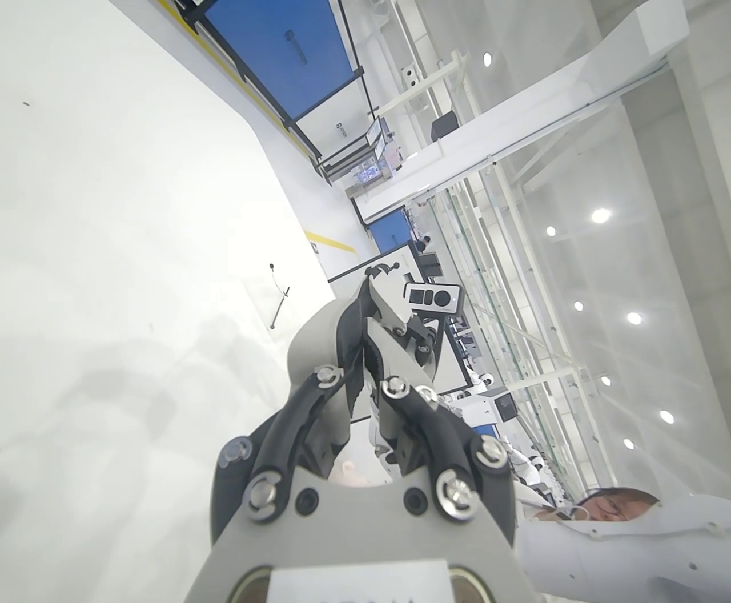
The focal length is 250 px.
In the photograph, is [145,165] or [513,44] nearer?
[145,165]

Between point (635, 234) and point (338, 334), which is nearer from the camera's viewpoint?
point (338, 334)

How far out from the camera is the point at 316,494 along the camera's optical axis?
0.063 metres

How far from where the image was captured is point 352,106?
2.179 metres

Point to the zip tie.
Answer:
(382, 266)

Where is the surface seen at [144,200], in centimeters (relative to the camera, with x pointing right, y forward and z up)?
(-20.2, 23.8, 10.2)

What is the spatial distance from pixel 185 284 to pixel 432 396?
0.258m

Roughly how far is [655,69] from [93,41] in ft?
12.853

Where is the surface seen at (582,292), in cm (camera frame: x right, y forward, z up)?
(312.2, 358.7, 23.9)

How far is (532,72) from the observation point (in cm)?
302.2

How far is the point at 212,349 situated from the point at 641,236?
4.216 meters

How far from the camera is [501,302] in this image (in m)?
4.307

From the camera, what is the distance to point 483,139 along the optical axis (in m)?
2.786

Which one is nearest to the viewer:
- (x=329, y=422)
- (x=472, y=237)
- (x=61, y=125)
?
(x=329, y=422)

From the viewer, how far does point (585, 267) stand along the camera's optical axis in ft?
11.259

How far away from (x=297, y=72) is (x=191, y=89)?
1.971 metres

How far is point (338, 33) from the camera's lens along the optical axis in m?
1.668

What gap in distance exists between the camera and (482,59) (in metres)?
3.464
